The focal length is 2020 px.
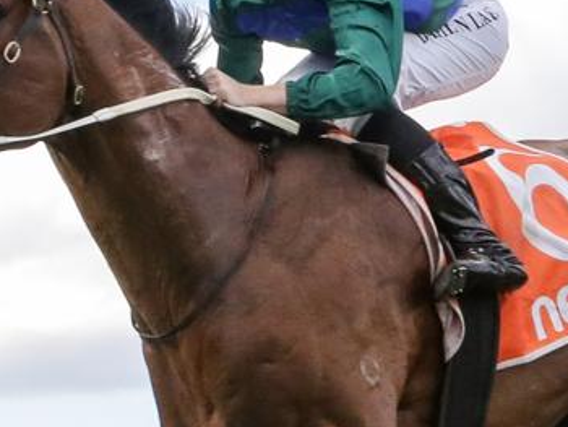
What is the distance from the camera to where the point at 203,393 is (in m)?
5.86

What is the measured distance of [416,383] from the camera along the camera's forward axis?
20.3ft

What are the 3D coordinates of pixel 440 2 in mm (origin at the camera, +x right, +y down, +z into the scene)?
(529, -713, 6819)

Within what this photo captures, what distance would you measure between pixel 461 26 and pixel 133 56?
1.45 metres

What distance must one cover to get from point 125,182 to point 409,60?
4.58 feet

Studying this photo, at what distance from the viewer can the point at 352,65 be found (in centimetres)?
598

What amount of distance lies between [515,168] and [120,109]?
5.21ft

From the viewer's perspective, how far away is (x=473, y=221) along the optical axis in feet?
20.7

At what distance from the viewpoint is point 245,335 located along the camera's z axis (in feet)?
19.0

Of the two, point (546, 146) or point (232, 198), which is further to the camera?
point (546, 146)

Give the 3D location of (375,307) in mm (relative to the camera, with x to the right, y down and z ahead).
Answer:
(272, 280, 6009)

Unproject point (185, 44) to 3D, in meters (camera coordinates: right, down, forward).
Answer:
(-0.30, -0.52, 6.23)

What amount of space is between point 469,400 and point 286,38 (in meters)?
1.32

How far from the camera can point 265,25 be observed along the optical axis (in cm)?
653

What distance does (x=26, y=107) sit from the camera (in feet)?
18.6

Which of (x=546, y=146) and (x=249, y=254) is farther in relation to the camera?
(x=546, y=146)

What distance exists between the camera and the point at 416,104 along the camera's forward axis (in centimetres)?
703

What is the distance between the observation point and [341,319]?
19.4 feet

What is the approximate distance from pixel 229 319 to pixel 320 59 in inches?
45.3

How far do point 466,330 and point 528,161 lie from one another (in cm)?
86
